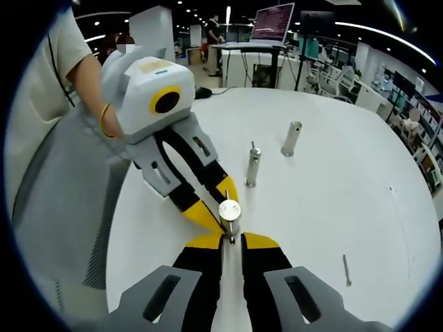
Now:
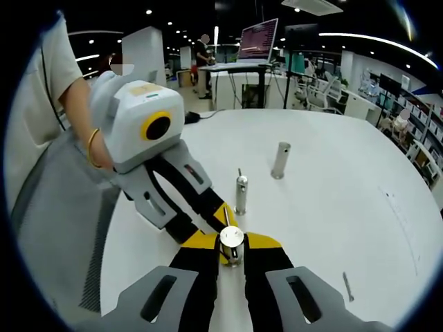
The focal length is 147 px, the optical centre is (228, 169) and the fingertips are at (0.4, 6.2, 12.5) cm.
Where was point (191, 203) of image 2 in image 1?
[196, 174]
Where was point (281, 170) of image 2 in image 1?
[291, 148]
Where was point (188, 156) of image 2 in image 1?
[197, 129]
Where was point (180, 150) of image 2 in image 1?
[190, 123]
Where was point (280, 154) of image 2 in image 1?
[292, 133]
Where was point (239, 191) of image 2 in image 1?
[251, 162]
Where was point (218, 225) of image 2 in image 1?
[219, 196]
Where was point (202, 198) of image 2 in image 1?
[207, 170]
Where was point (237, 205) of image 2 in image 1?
[248, 177]
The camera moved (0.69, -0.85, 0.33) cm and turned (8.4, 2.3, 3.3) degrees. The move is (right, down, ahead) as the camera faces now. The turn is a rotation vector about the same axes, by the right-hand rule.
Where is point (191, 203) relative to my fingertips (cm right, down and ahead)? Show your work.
Same point in image 1: (196, 174)
Lens distortion: small
With the camera's turn undone = (196, 174) rotated by (-8.4, -2.3, -3.3) degrees = (190, 198)
Parallax in y = 198 − 203 = -5 px, too small to triangulate
Depth by eye ≈ 14.4 cm
Right of the camera ≈ -3.8 cm
Down from the camera ≈ 3.5 cm
From the fingertips = (right, down, depth) − fingertips = (-3.8, 3.5, 14.4) − (0.4, 6.2, 12.5) = (-4.2, -2.7, 1.9) cm
Would the fingertips close on that exact spot? no
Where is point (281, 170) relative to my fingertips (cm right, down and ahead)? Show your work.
Same point in image 1: (291, 148)
Lens distortion: small
With the camera's turn undone = (291, 148) rotated by (-8.4, -2.3, -3.3) degrees = (283, 167)
Parallax in y = 167 − 170 = -3 px, too small to triangulate
Depth by eye ≈ 23.8 cm
Right of the camera ≈ 9.0 cm
Down from the camera ≈ 0.2 cm
From the fingertips = (right, down, depth) − fingertips = (9.0, 0.2, 23.8) − (0.4, 6.2, 12.5) = (8.6, -6.0, 11.3) cm
Would the fingertips close on that exact spot? no
